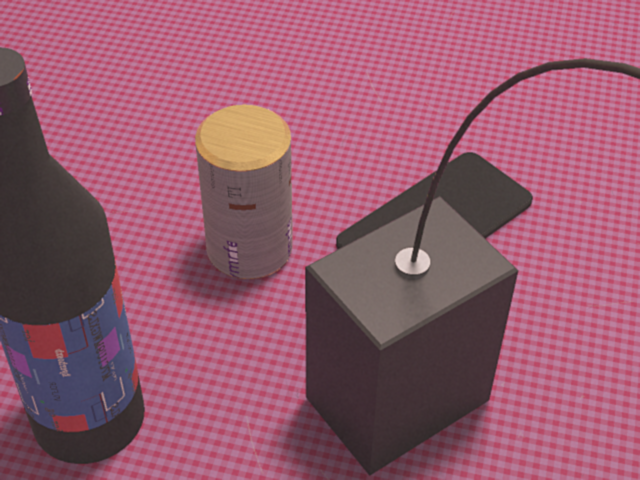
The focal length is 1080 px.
### please estimate depth for the can at <246, 190>
Answer in cm.
74.1 centimeters

### depth from camera for the spot at pixel <247, 151>
Answer in cm.
73.3 centimeters

### Report the depth value at the spot at pixel <20, 377>. Answer in cm.
65.1 centimeters

### how about the spot at pixel <290, 203>, is it farther than 40 centimeters from the camera
Answer yes or no.
yes

### Not the pixel distance, the real one: how far is the can at <246, 190> from the spot at pixel <290, 203> in cm?
5.5 centimeters

### How far into the scene is the spot at pixel <296, 171>, counting from the camera in cm?
89.4 centimeters

